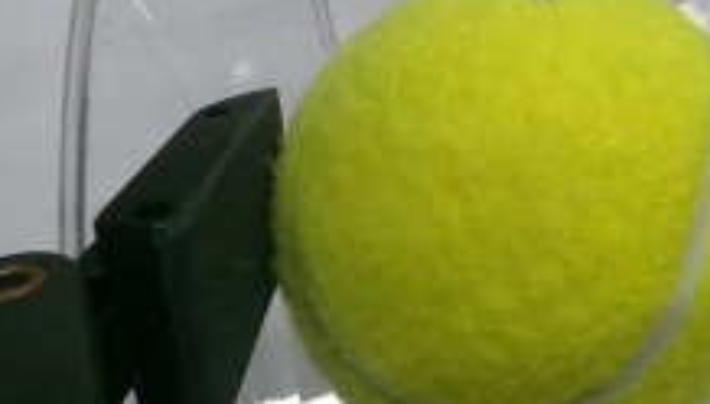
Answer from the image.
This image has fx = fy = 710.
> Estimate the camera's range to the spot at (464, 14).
6.6 cm
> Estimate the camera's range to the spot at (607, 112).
5.9 cm
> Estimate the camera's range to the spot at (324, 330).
7.6 cm
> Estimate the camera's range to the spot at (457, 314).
6.1 cm
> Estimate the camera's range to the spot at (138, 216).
8.0 cm
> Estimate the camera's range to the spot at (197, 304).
7.9 cm
